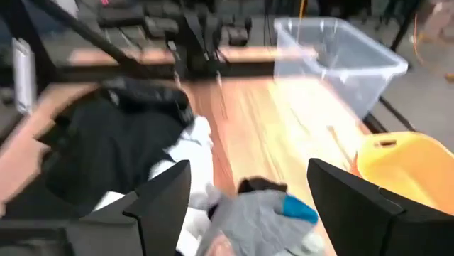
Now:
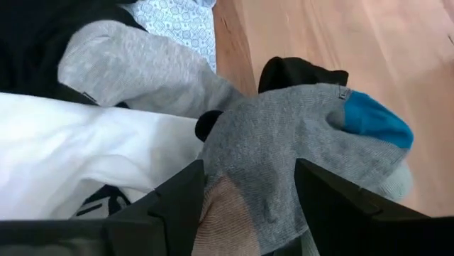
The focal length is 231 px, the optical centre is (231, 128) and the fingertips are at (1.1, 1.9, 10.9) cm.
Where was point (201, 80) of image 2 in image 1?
[206, 190]
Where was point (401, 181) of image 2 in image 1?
[312, 240]
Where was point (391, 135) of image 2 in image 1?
[307, 216]
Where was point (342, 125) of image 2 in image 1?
[281, 212]
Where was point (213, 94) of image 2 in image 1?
[212, 197]
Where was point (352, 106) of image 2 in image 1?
[286, 201]
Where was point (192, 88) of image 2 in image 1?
[202, 194]
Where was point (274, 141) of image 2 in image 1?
[244, 218]
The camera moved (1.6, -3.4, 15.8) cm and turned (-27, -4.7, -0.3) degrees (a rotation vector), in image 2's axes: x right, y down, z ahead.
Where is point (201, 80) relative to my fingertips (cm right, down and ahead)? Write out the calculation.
In image 1: (206, 190)
Lens distortion: small
Without the rotation = (206, 190) rotated by (27, 4.7, 0.3) degrees = (226, 79)
Shift in x = 226 - 201 = 25 px
Pixels from centre = 226 - 231 = -5 px
Depth = (focal length * move right - pixels from centre * move ahead) / shift = (231 * 1.6 - (-5) * 15.8) / 25 = (369.6 - (-79)) / 25 = 448.6 / 25 = 17.9 cm
Right of the camera = (x - centre x) * depth / focal length = (201 - 231) * 17.9 / 231 = -2.3 cm
Down from the camera = (y - centre y) * depth / focal length = (80 - 128) * 17.9 / 231 = -3.7 cm
Offset = (right, down, depth) - fingertips = (-2.3, -3.7, 17.9) - (1.1, 1.9, 10.9) = (-3.4, -5.6, 7.0) cm
Would closing now pinch that exact spot? no
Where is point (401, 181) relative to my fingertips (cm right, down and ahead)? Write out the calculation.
In image 1: (312, 240)
Lens distortion: small
Without the rotation = (312, 240) rotated by (27, 4.7, 0.3) degrees = (324, 125)
Shift in x = 324 - 401 = -77 px
Pixels from centre = 324 - 231 = 93 px
Depth = (focal length * move right - pixels from centre * move ahead) / shift = (231 * 1.6 - 93 * 15.8) / (-77) = (369.6 - 1469.4) / (-77) = -1099.8 / (-77) = 14.3 cm
Right of the camera ≈ 10.7 cm
Down from the camera ≈ 3.4 cm
Offset = (right, down, depth) - fingertips = (10.7, 3.4, 14.3) - (1.1, 1.9, 10.9) = (9.6, 1.5, 3.4) cm
Would closing now pinch that exact spot? no
